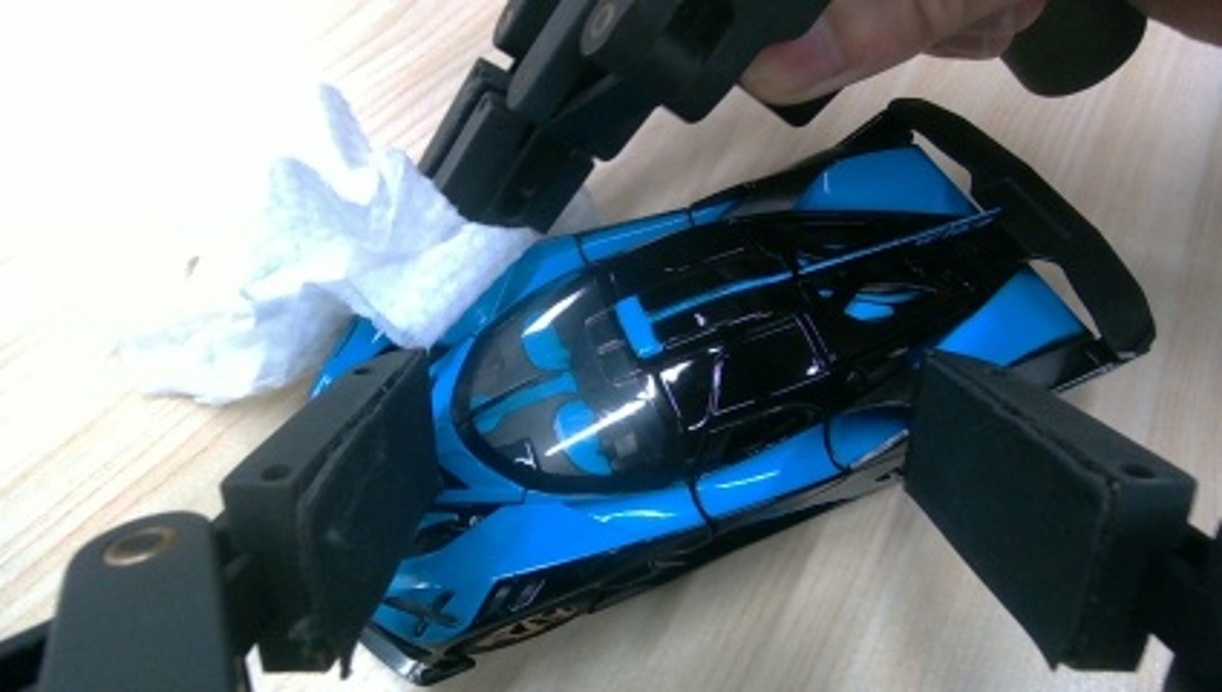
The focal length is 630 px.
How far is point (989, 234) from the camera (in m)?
0.103
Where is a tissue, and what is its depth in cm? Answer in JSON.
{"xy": [361, 249], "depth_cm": 10.7}
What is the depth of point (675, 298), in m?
0.096
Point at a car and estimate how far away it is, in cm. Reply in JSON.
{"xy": [675, 367], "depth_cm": 9.1}
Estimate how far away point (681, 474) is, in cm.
8.8
